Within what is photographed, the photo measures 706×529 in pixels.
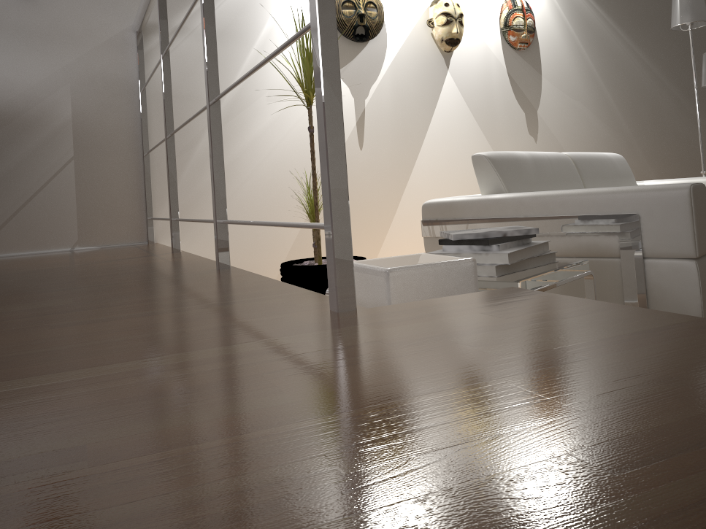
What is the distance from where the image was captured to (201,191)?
10.1 feet

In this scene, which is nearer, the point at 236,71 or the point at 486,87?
the point at 236,71

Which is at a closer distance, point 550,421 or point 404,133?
point 550,421

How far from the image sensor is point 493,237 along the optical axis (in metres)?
1.58

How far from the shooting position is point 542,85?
3864 millimetres

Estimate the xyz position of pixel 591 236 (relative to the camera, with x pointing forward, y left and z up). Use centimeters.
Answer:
(192, -71, 8)

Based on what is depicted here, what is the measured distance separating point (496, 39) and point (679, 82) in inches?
60.9

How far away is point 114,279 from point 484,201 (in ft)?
3.94

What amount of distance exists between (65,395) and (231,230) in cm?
260

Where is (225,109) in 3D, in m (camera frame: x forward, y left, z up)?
(3.08, 0.63, 0.76)

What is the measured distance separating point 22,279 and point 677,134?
420 centimetres

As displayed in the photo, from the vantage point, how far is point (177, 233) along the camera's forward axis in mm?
2270

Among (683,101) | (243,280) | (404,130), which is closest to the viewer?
(243,280)

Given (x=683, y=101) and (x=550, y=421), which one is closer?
(x=550, y=421)

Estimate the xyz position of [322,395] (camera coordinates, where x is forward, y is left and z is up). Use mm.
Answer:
(535, 25, -104)

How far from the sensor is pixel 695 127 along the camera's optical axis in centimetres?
442

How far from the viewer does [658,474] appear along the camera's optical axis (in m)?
0.36

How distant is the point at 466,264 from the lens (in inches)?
46.9

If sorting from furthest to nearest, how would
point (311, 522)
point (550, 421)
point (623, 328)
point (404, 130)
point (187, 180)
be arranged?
point (404, 130), point (187, 180), point (623, 328), point (550, 421), point (311, 522)

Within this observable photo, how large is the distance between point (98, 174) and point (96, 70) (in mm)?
481

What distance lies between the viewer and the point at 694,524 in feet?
1.02

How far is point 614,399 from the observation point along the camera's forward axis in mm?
480

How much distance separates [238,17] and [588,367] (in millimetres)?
2937
